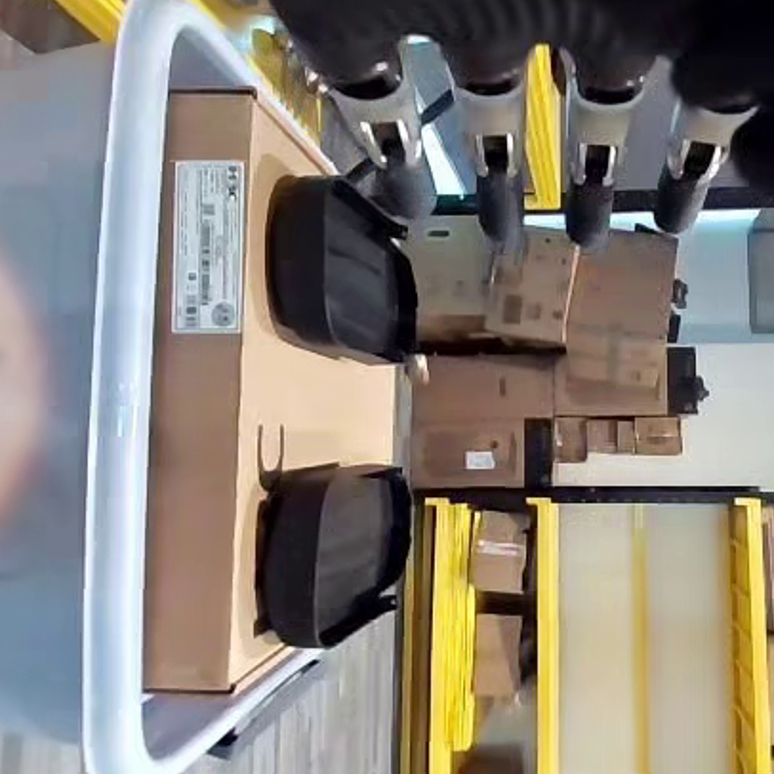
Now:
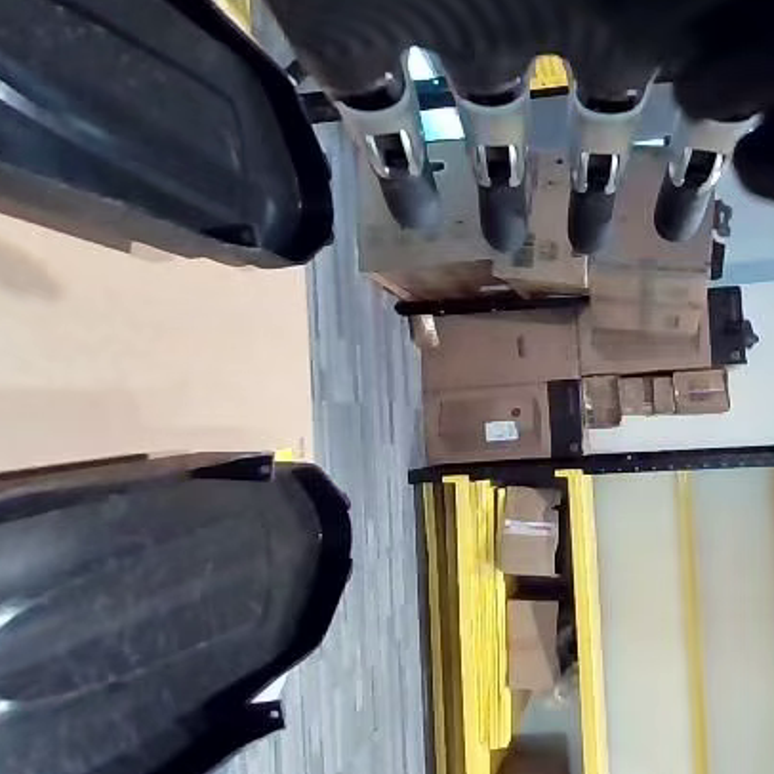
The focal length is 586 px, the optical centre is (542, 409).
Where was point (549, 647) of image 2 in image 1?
[512, 657]
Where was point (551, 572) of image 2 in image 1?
[518, 590]
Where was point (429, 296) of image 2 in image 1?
[426, 339]
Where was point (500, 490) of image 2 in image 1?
[476, 513]
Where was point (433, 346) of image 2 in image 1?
[424, 382]
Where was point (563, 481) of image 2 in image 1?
[533, 507]
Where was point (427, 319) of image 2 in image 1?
[421, 358]
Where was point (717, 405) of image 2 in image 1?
[672, 448]
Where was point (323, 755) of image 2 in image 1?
[310, 732]
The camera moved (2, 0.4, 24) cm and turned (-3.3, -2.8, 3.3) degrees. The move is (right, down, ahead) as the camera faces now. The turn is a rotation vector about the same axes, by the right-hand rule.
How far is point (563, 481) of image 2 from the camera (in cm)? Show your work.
Match in image 1: (533, 507)
Lens distortion: small
Without the rotation = (533, 507) rotated by (3.3, 2.8, -3.3) degrees = (566, 472)
Shift in y = 472 - 481 = -9 px, too small to triangulate
Depth by eye: about 171.5 cm
